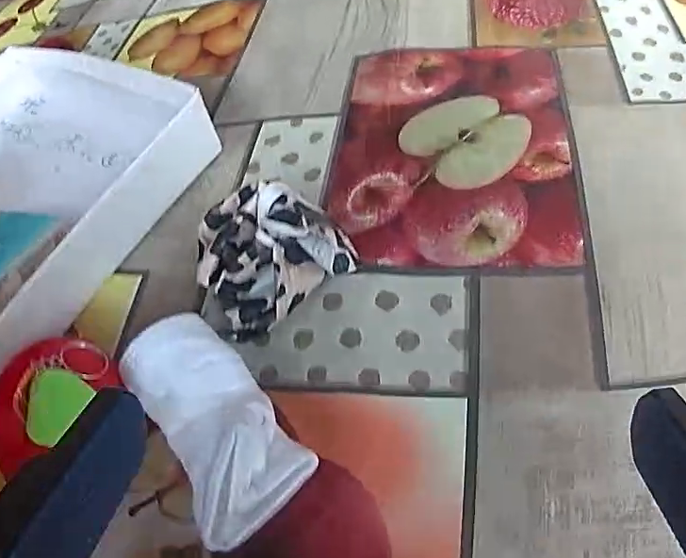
<question>How far away does the point at (138, 126) sit from the point where this was shot?
1) 88 cm
2) 34 cm
3) 55 cm
4) 21 cm</question>
<answer>2)</answer>
<question>Distance from the point at (551, 381) to the point at (138, 126)?
1) 7 cm
2) 14 cm
3) 28 cm
4) 58 cm</question>
<answer>3)</answer>
<question>How much is the distance from the point at (55, 213) to the point at (367, 505)?
1) 25 cm
2) 93 cm
3) 48 cm</question>
<answer>1)</answer>
<question>What is the distance between the camera and the point at (551, 381)?
1) 13 cm
2) 8 cm
3) 32 cm
4) 20 cm</question>
<answer>4)</answer>
<question>The point at (55, 213) vs the point at (227, 329): is the first one nearer the camera?
1) No
2) Yes</question>
<answer>1)</answer>
